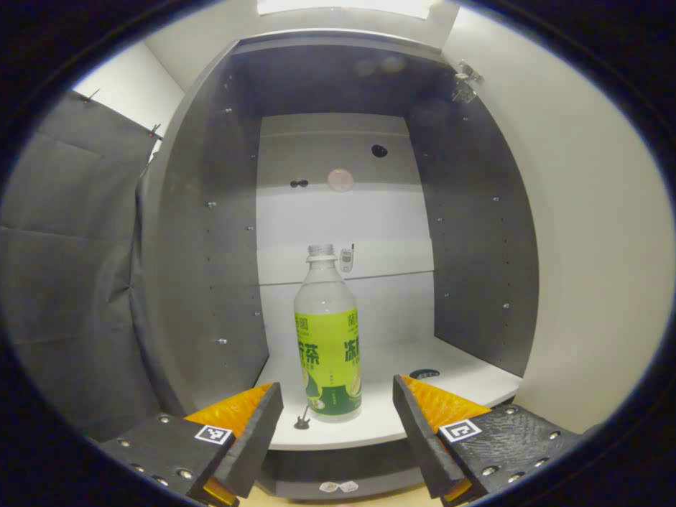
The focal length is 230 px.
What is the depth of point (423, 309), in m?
0.46
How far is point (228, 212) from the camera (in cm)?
28.8
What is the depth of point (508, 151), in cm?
19.5
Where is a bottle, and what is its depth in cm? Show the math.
Position in the image: (325, 300)
Edge pixels: (297, 336), (358, 330)
Apparent span = √((358 - 297)² + (336 - 330)²) = 61 px
Physical span ≈ 5.8 cm
Depth = focal length · physical span / apparent span = 230 · 5.8 / 61 = 21.9 cm
